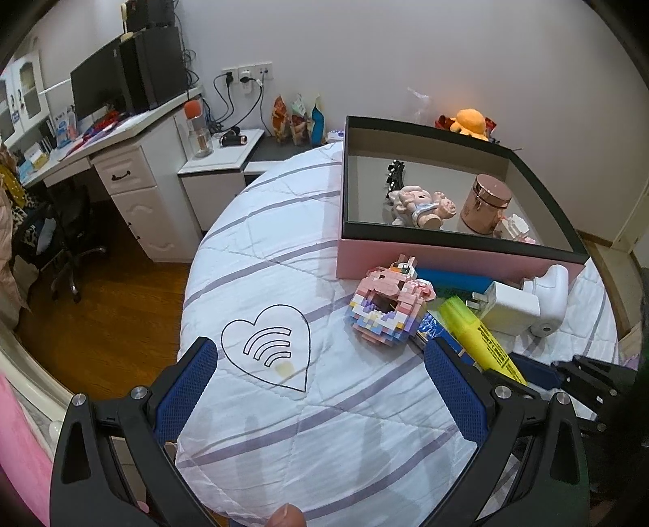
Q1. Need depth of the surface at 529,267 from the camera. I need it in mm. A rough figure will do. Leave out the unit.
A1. 170

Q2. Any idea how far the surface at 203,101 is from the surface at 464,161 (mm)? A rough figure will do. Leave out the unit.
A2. 1208

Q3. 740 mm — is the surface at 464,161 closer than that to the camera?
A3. yes

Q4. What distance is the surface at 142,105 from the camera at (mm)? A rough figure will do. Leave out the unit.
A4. 653

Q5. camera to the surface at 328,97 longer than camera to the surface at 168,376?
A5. yes

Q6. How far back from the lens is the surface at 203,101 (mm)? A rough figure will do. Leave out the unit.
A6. 945

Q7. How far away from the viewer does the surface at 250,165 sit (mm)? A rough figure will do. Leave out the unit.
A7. 933

